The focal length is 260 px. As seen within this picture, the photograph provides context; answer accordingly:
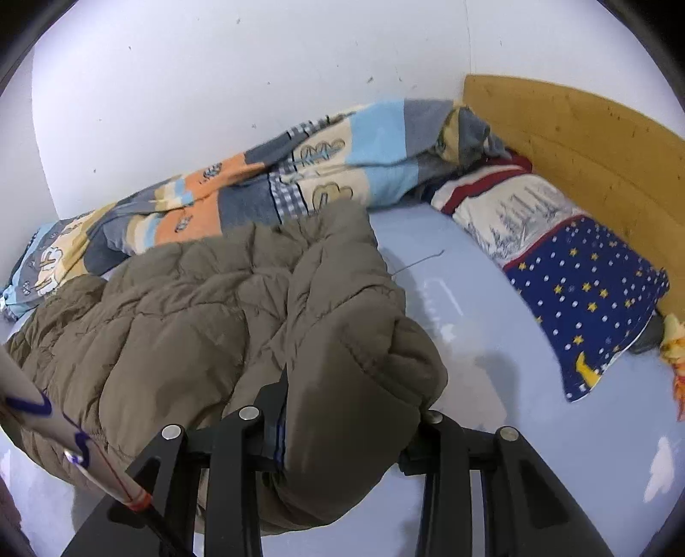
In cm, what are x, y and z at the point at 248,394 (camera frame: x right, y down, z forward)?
(-5.5, 6.2, 14.9)

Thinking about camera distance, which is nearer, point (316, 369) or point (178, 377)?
point (316, 369)

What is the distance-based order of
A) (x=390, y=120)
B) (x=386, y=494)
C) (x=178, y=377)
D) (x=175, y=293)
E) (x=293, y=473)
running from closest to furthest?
(x=293, y=473) → (x=178, y=377) → (x=386, y=494) → (x=175, y=293) → (x=390, y=120)

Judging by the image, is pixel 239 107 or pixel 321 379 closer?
pixel 321 379

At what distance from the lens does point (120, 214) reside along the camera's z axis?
453 millimetres

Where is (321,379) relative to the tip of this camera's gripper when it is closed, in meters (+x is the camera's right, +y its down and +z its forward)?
(-0.005, -0.014, -0.061)

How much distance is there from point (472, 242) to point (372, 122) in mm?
331

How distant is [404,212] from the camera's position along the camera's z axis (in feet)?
1.847

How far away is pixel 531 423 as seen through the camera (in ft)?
0.660

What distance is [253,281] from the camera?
0.207 metres

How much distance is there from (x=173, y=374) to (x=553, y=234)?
55.0 centimetres

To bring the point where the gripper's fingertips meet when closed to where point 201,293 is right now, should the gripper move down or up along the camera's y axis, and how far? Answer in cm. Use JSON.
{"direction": "up", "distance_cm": 3.8}

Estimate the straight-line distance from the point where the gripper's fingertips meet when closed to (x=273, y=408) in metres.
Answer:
0.058

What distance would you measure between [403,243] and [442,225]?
122 mm

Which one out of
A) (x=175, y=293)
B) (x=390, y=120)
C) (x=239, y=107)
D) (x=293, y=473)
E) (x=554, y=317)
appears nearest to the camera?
(x=293, y=473)

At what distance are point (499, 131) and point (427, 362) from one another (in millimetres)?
975

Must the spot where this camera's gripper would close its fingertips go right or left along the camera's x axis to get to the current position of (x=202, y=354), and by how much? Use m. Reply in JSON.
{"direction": "left", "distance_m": 0.095}

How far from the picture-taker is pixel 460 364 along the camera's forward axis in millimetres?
270

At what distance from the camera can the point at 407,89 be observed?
2.440 ft

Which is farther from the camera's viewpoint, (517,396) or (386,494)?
(517,396)

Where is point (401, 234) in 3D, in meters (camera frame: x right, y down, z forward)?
(0.123, -0.116, 0.491)

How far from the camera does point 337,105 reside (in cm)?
76.2

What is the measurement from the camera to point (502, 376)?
0.252 meters

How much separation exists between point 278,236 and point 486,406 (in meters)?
0.275

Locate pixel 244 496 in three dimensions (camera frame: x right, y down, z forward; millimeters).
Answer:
(-20, 44, 42)

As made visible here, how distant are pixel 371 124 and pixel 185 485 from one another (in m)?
0.613

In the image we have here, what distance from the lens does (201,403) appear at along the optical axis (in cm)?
14.5
